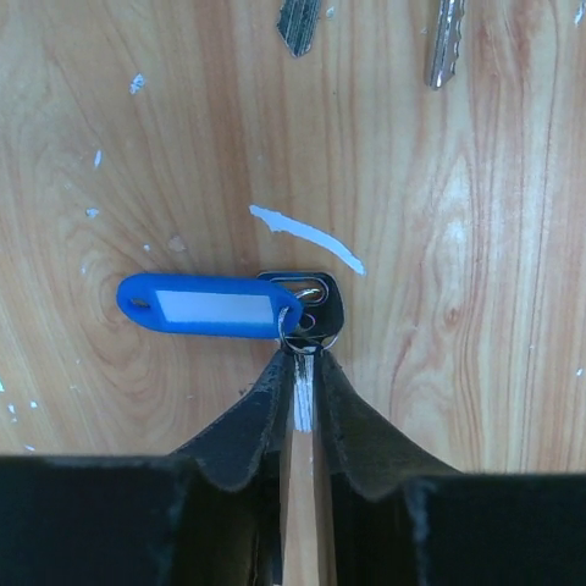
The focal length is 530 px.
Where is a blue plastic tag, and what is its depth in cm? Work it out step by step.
Location: (178, 304)
Edge pixels: (117, 300), (302, 311)
Apparent size = √((302 - 117)² + (311 - 300)²) = 185 px
Real size ≈ 5.0 cm
Depth = focal length × real size / apparent size = 530 × 5.0 / 185 = 14.3 cm
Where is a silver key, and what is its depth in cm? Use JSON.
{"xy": [444, 27], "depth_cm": 11.5}
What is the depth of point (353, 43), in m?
0.117
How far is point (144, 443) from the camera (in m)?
0.167
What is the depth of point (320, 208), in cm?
13.3
